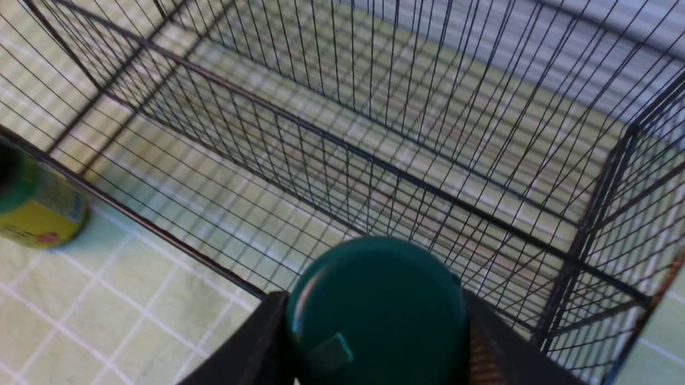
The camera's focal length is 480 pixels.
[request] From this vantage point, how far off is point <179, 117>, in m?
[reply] 0.411
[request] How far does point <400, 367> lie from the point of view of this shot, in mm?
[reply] 91
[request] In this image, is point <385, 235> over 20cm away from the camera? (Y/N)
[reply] Y
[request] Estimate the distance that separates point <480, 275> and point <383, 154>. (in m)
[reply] 0.120
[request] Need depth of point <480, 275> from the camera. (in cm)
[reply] 34.2
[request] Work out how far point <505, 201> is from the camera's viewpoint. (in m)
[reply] 0.363
